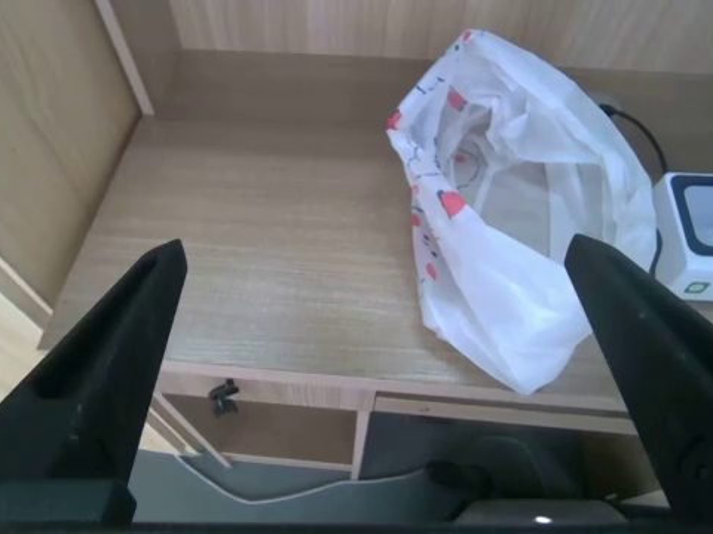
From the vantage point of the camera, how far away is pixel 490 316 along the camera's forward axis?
16.03 inches

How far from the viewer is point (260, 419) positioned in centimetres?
99.6

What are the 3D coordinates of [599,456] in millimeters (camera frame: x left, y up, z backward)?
(-496, -389, -1031)

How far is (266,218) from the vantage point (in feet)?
1.754

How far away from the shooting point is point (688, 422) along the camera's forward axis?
0.279ft

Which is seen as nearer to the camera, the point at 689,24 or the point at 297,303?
the point at 297,303

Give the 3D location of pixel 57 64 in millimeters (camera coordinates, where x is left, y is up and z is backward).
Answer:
(293, 198, -467)

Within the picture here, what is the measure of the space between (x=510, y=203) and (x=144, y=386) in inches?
20.40

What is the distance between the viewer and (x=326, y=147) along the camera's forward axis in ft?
1.972

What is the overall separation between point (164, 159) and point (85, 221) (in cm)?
11.5

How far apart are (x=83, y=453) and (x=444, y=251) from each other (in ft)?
1.284

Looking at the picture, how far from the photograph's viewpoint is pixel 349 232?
0.529 meters

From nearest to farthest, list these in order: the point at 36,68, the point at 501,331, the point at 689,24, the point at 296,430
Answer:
the point at 501,331, the point at 36,68, the point at 689,24, the point at 296,430

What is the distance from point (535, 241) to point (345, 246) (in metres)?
0.202

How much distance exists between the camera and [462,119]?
579 mm

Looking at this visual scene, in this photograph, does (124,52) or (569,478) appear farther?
(569,478)

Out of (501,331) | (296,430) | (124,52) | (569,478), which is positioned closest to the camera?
(501,331)

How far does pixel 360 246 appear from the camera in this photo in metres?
0.520

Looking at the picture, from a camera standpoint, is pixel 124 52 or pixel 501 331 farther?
pixel 124 52

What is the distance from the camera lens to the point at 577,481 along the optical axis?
107.2cm

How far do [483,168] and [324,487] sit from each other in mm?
774

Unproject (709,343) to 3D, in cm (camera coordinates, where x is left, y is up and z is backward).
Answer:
(-6.2, -1.4, -9.0)

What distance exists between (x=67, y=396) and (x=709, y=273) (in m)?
0.536
